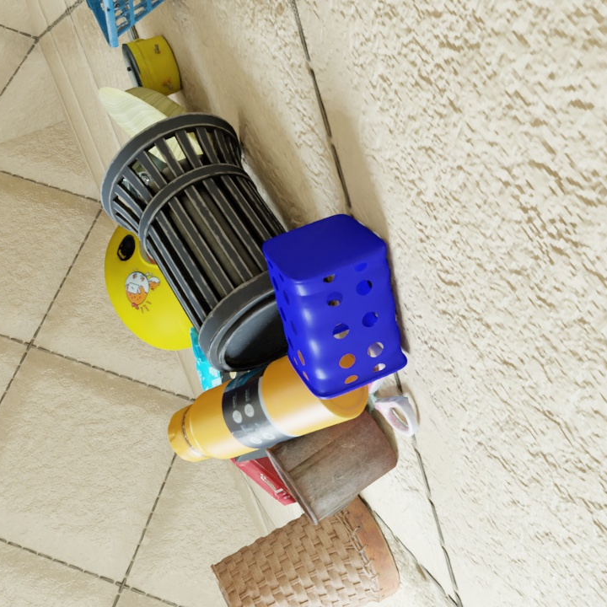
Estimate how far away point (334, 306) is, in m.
0.58
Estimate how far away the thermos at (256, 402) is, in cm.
77.1
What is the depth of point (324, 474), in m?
0.75
